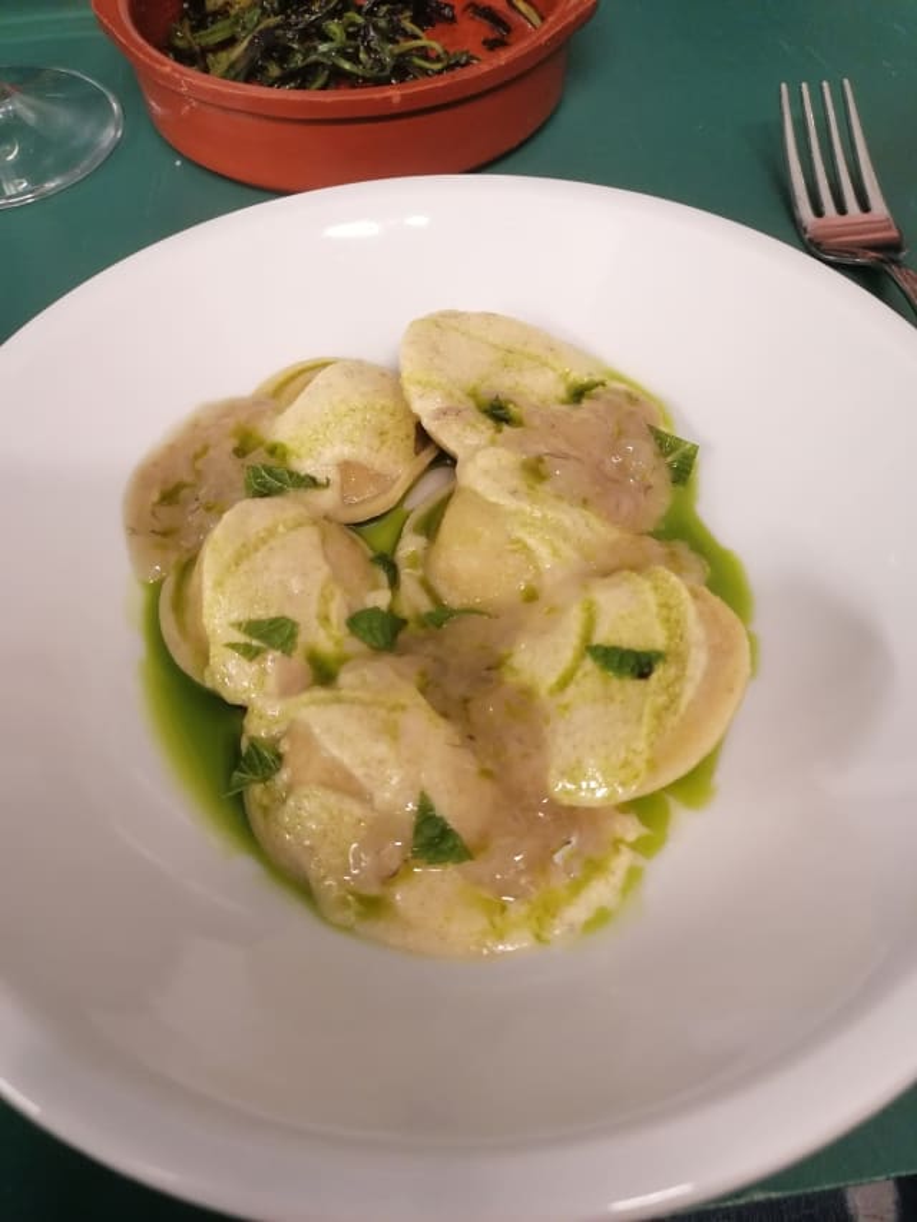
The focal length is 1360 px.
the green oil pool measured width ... 5.3in
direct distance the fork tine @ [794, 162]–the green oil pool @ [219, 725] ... 9.5in
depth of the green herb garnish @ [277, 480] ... 12.8in
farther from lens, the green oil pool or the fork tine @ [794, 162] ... the fork tine
